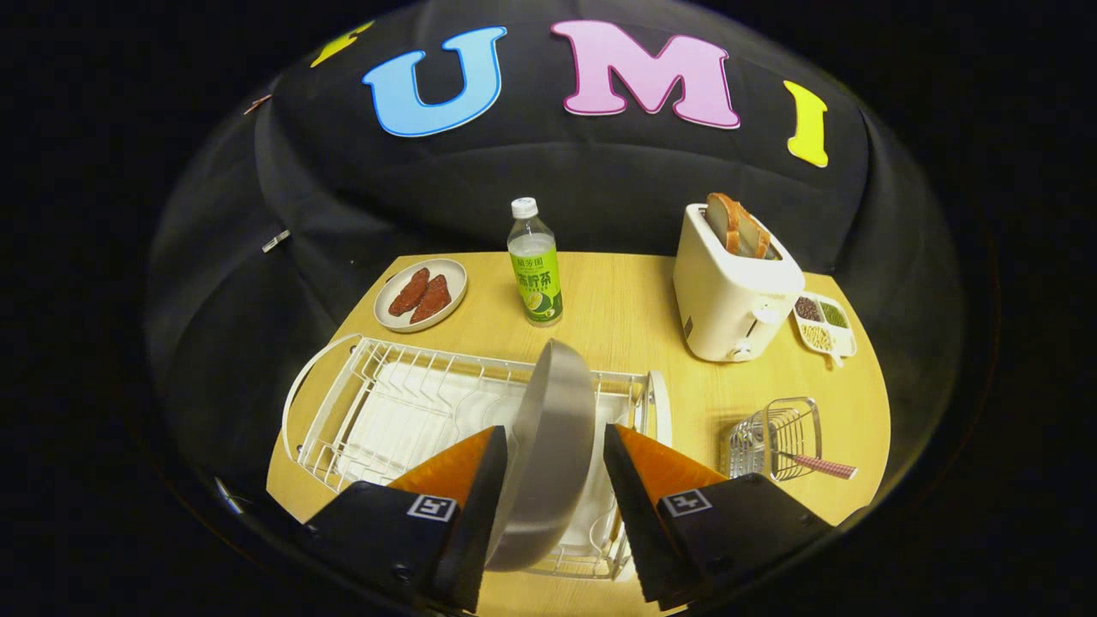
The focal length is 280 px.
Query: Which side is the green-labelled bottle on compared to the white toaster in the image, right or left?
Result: Left.
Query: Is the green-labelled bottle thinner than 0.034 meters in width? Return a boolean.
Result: False
